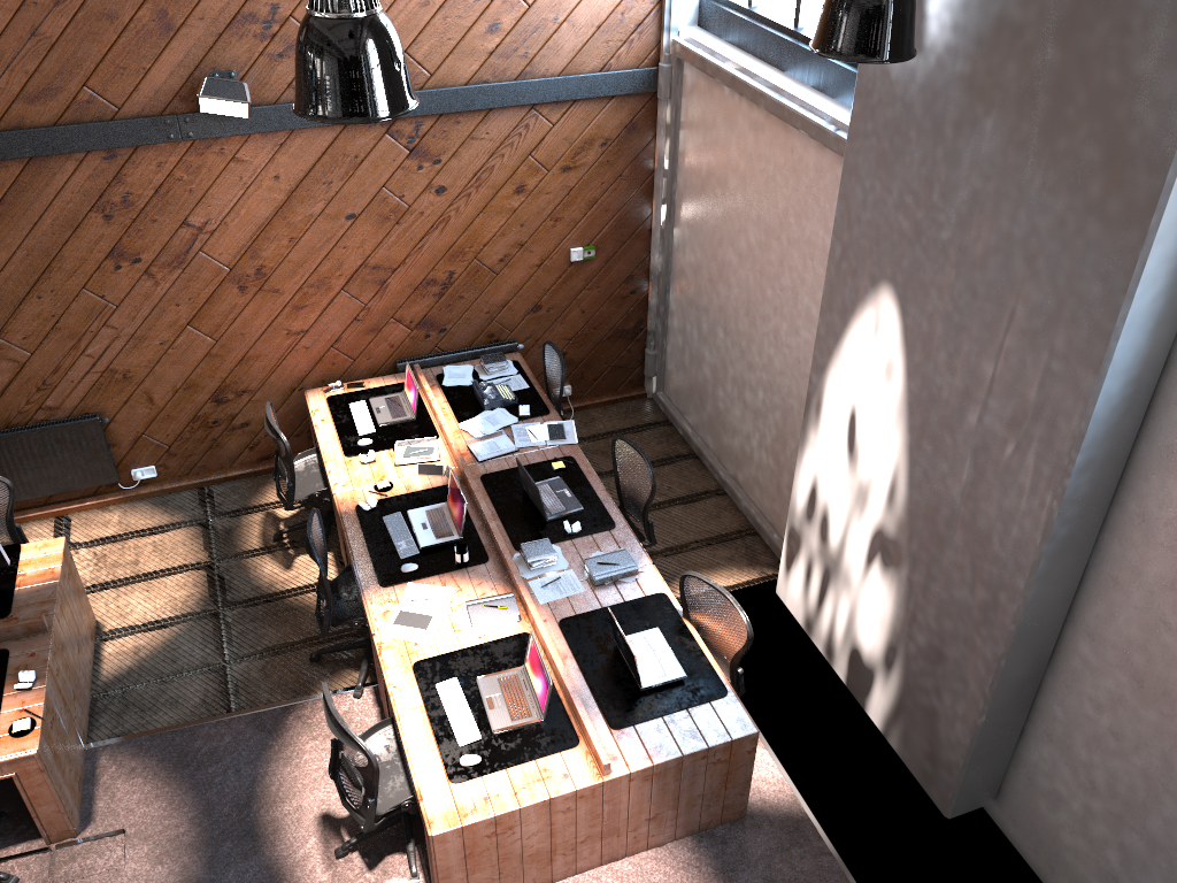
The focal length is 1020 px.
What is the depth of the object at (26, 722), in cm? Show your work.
Opposite edges: (10, 736), (37, 714)
Physical size ≈ 18.0 cm
Size in the image = √((37 - 10)² + (736 - 714)²) = 35 px
Depth = focal length × physical size / size in the image = 1020 × 18.0 / 35 = 524.6 cm
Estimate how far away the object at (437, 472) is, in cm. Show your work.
Opposite edges: (417, 468), (452, 472)
Physical size ≈ 23.6 cm
Size in the image = √((452 - 417)² + (472 - 468)²) = 35 px
Depth = focal length × physical size / size in the image = 1020 × 23.6 / 35 = 687.8 cm
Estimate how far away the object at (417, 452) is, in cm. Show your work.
Opposite edges: (393, 453), (439, 449)
Physical size ≈ 32.3 cm
Size in the image = √((439 - 393)² + (453 - 449)²) = 46 px
Depth = focal length × physical size / size in the image = 1020 × 32.3 / 46 = 716.2 cm
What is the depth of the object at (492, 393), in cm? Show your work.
Opposite edges: (475, 398), (517, 398)
Physical size ≈ 31.6 cm
Size in the image = 517 - 475 = 42 px
Depth = focal length × physical size / size in the image = 1020 × 31.6 / 42 = 767.4 cm
